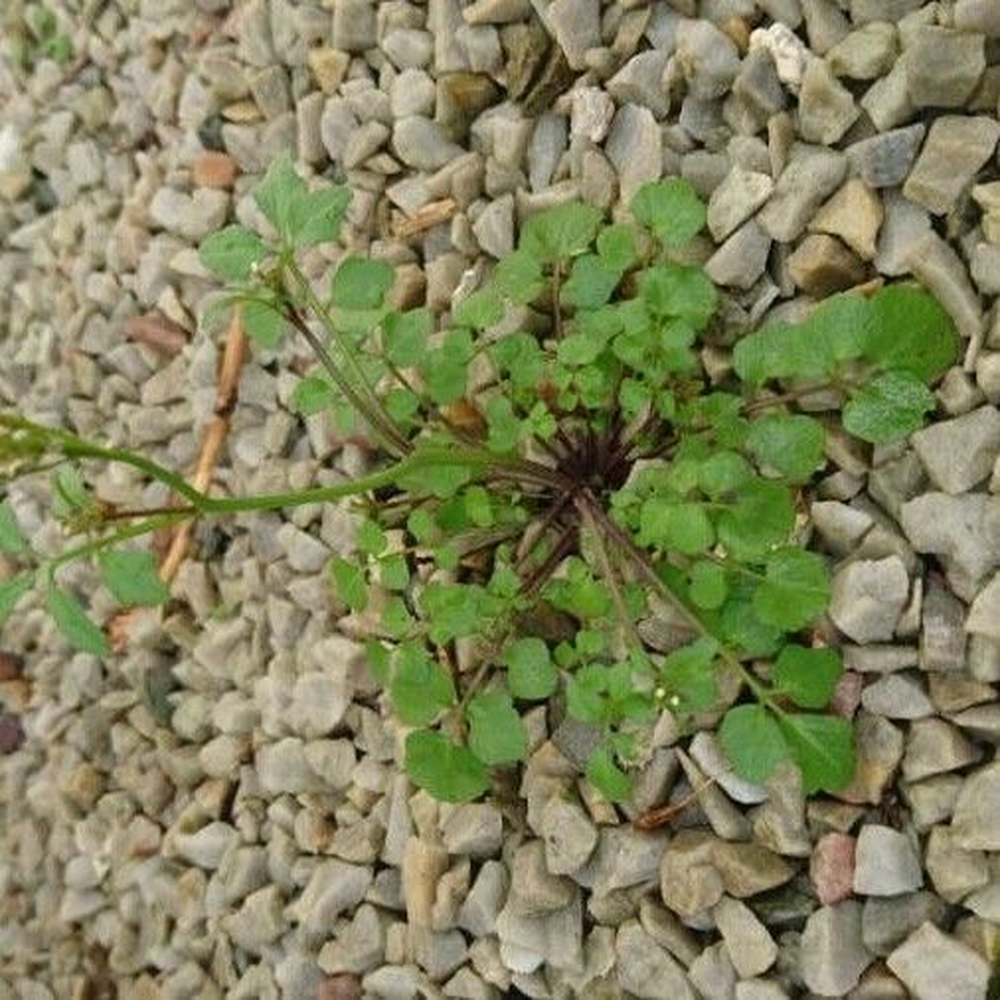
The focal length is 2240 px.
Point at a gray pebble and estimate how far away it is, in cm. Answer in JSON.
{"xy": [801, 190], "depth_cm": 45.2}
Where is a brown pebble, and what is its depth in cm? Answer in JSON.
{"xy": [157, 333], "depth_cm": 56.7}
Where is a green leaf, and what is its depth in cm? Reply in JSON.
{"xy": [910, 333], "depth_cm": 42.2}
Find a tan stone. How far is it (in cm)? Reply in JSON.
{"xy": [852, 218], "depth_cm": 44.5}
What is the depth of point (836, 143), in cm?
45.4
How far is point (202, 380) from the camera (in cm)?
55.1
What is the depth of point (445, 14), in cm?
50.8
